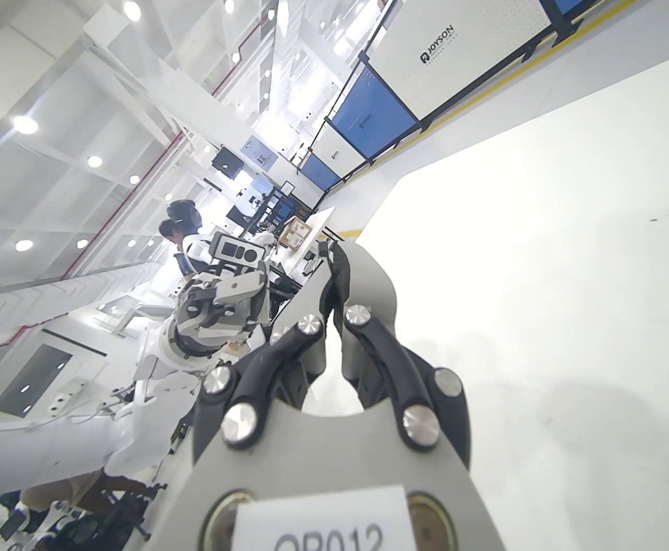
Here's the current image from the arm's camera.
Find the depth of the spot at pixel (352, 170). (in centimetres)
About 446.3 cm
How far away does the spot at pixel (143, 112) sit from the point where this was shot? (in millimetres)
About 3978 mm
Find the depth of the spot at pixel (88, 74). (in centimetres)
About 308.7 cm
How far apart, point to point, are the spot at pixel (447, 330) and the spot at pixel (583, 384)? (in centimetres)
About 12.5 cm
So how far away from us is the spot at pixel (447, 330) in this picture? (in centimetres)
About 28.7 cm
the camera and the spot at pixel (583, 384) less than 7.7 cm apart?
No
